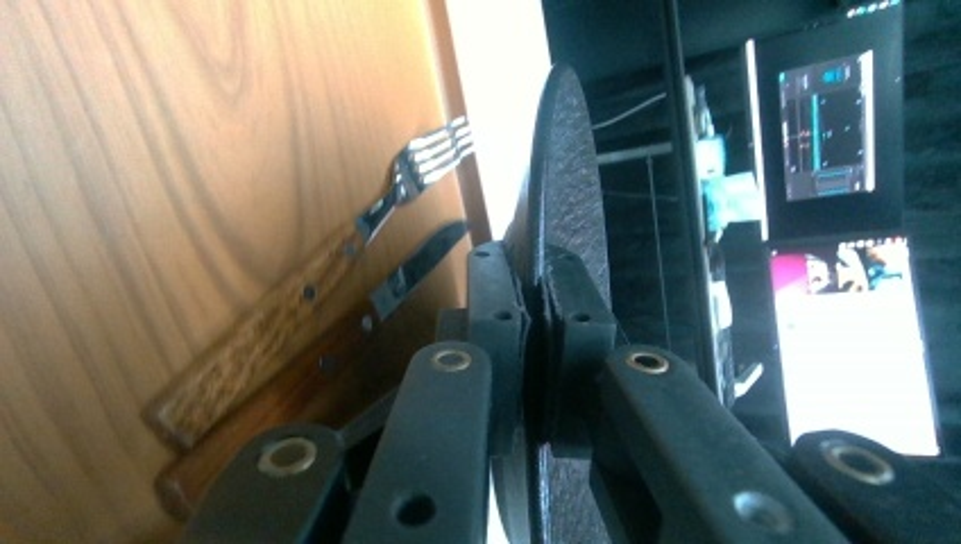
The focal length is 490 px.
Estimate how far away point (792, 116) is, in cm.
143.1
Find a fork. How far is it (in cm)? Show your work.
Position in the image: (436, 153)
Edge pixels: (394, 158), (423, 191)
Size in pixels = sqrt((423 - 394)^2 + (191 - 158)^2) = 44 px
Physical size: about 2.3 cm
Distance = focal length * physical size / size in pixels = 490 * 2.3 / 44 = 25.6 cm
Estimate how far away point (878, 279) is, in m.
1.475
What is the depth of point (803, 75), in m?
1.391
